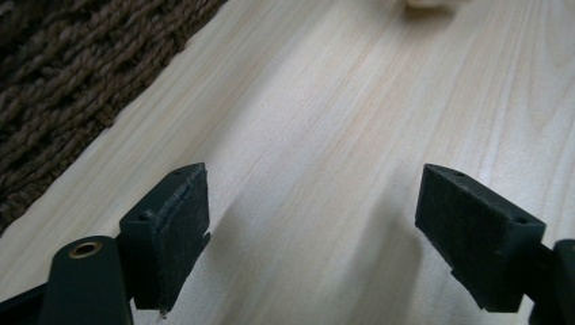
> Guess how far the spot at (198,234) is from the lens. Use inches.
3.5 inches
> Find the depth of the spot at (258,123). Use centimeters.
13.0 centimeters
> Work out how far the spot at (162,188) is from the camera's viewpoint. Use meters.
0.078 meters
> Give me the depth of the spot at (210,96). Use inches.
5.4 inches
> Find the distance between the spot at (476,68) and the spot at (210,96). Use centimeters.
12.7 centimeters
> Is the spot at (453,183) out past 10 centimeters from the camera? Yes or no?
no
